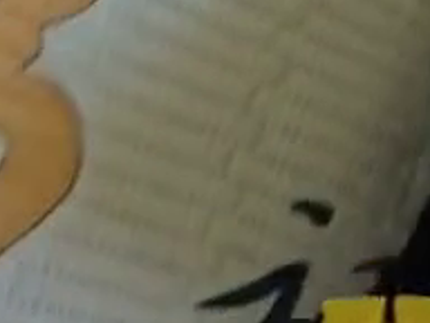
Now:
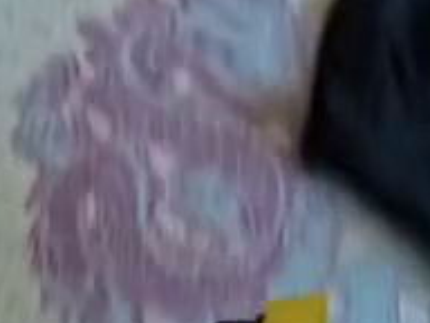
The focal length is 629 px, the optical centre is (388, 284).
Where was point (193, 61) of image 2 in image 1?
out of view
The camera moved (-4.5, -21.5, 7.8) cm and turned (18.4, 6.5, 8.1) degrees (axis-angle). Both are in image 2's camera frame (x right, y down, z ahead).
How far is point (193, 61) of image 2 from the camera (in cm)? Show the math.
In image 1: out of view, so can't triangulate
Depth by eye ≈ 21.2 cm
